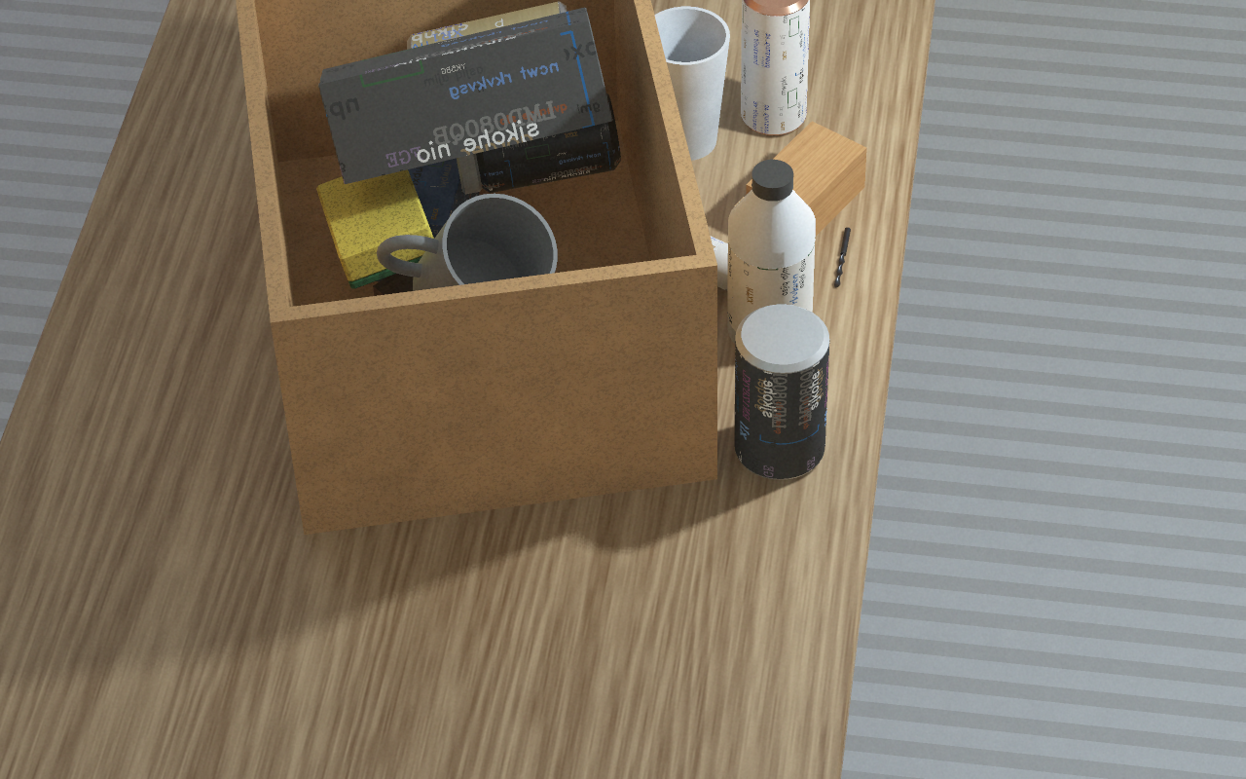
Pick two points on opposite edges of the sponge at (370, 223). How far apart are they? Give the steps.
Real size ≈ 6.8 cm
Endpoints: (333, 238), (421, 205)
Size in pixels = √((421 - 333)² + (238 - 205)²) = 94 px
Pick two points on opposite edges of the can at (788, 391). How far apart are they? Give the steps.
Real size ≈ 6.4 cm
Endpoints: (735, 391), (827, 392)
Size in pixels = √((827 - 735)² + (392 - 391)²) = 92 px
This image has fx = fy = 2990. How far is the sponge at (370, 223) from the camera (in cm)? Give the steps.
Depth = focal length · real size / size in pixels = 2990 · 6.8 / 94 = 216.3 cm
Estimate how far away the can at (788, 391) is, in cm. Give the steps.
Depth = focal length · real size / size in pixels = 2990 · 6.4 / 92 = 208.0 cm
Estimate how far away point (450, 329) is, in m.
2.004
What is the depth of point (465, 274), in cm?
213.5
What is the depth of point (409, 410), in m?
2.057
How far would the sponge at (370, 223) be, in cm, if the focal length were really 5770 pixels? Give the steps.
Depth = focal length · real size / size in pixels = 5770 · 6.8 / 94 = 417.4 cm
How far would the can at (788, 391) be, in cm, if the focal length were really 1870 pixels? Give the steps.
Depth = focal length · real size / size in pixels = 1870 · 6.4 / 92 = 130.1 cm
